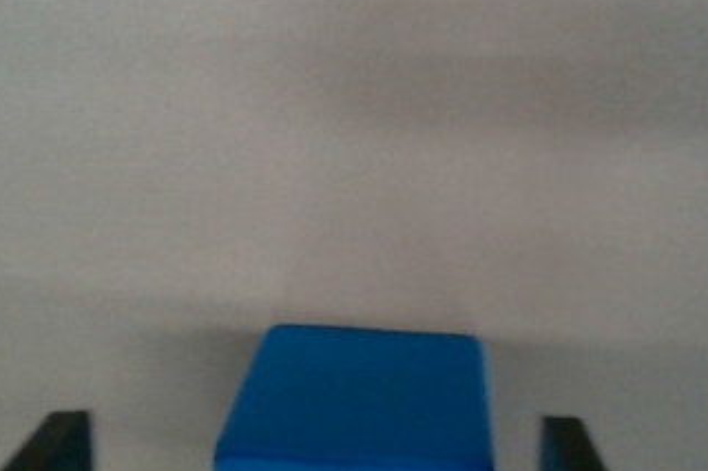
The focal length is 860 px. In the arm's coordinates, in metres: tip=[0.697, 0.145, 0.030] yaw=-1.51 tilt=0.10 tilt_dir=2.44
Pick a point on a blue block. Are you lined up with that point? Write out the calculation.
Blue block: pixel (355, 463)
Spot straight below the gripper: (325, 445)
Gap right in the picture ≈ 0.007 m
Gap up in the picture ≈ 0.005 m (measured in the arm's xy plane; from this camera angle, the point appears below the landing spot)
Picture right, in the arm's axes = (cos(yaw), sin(yaw)) = (cos(-1.51), sin(-1.51)) = (0.061, -0.998)
Picture up, in the arm's axes = (-sin(yaw), cos(yaw)) = (0.998, 0.061)
Move = gap right × picture right + gap up × picture up = 0.007 × (0.061, -0.998) + 0.005 × (0.998, 0.061) = (0.005, -0.007) m
New position = tip + move = (0.697, 0.145) + (0.005, -0.007) = (0.702, 0.138) m
Distance to move = √(0.005² + (-0.007)²) = 0.009 m
Lined up (within 0.02 m)? 0.009 < 0.02, so yes
